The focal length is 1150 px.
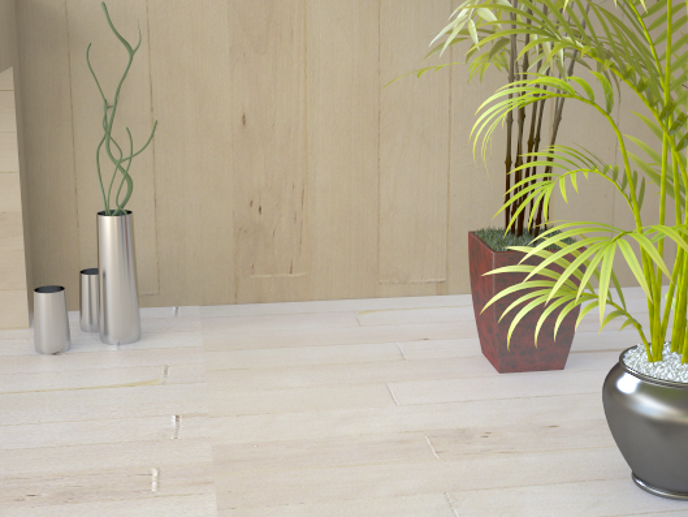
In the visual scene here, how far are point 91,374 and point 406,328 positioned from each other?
725 mm

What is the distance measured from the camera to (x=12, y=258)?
2.65 meters

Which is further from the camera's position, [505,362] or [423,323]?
[423,323]

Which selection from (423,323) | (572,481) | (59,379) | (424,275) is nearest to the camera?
(572,481)

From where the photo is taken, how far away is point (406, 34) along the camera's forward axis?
2.80 metres

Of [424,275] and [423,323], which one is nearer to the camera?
[423,323]

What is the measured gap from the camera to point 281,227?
2.86 m

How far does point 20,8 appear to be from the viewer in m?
2.66

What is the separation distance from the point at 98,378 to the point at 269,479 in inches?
24.5

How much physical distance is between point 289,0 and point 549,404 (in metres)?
1.17

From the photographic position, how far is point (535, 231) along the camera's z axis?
233 centimetres

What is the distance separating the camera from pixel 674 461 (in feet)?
5.66

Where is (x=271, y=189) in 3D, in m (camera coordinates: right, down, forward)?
(-0.18, -0.17, 2.84)

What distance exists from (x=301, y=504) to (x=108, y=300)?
0.93 meters

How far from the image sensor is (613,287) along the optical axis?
303 cm

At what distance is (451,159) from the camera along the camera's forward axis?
289 cm

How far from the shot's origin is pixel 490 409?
218 centimetres

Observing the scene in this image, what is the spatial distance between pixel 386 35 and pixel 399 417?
1.06m

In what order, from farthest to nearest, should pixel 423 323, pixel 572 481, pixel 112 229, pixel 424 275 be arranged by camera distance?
pixel 424 275
pixel 423 323
pixel 112 229
pixel 572 481

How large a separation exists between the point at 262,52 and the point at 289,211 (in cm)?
39

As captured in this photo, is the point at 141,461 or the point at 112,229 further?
the point at 112,229

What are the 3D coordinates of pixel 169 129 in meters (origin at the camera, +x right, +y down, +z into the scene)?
(-0.41, -0.31, 2.77)

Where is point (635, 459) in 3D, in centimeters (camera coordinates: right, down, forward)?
(45, 31, 178)
